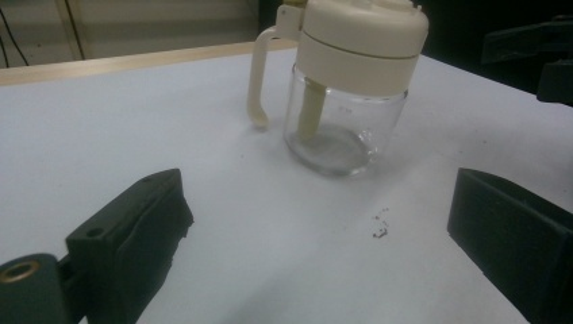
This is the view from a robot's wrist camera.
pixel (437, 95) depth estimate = 39 cm
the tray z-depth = not in view
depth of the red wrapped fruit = red wrapped fruit not visible
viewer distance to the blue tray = blue tray not visible
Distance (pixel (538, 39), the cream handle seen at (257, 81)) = 22 cm
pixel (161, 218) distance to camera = 8 cm
